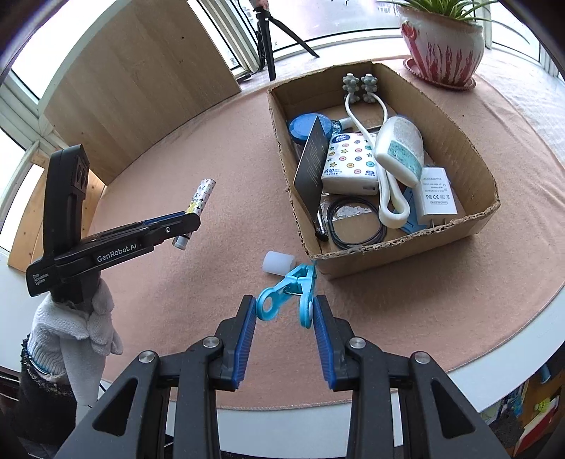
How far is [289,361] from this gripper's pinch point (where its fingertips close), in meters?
0.08

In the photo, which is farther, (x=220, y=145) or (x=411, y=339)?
(x=220, y=145)

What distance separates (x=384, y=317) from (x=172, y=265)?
0.27m

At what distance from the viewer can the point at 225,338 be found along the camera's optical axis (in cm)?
8.1

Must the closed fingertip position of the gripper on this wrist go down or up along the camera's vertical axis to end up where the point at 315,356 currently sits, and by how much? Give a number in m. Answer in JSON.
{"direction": "down", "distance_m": 0.060}

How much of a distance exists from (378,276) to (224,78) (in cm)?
51.1

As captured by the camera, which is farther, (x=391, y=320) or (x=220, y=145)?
(x=220, y=145)

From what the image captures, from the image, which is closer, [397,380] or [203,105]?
[397,380]

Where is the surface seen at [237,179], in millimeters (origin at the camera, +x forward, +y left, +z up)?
(286, 63, 91)

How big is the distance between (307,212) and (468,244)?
16.2 centimetres

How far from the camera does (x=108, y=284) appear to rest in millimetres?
332

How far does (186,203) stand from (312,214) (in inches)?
8.50

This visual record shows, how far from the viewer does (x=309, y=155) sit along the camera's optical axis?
18.0 centimetres

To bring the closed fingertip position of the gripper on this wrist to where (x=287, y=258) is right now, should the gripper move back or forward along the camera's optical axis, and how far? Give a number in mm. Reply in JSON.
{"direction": "forward", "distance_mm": 74}

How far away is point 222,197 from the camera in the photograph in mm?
283

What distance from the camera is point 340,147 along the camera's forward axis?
20.1cm

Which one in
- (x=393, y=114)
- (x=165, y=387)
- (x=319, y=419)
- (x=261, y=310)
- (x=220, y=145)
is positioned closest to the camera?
(x=165, y=387)

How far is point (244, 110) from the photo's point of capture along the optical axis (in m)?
0.36

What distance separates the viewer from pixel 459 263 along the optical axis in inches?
5.94

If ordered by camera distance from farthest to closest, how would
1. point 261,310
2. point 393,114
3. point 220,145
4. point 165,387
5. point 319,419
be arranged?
point 220,145 → point 393,114 → point 319,419 → point 261,310 → point 165,387

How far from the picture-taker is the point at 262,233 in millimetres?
238

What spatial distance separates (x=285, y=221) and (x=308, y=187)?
0.06m

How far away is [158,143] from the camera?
47.4cm

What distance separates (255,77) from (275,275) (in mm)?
511

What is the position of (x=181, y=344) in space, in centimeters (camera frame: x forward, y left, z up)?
(22.2, 12.2, -11.9)

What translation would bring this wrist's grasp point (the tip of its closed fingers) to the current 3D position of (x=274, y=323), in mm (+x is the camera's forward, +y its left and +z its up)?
(67, 10, -37)

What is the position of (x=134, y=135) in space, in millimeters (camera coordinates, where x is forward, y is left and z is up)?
(447, 416, 306)
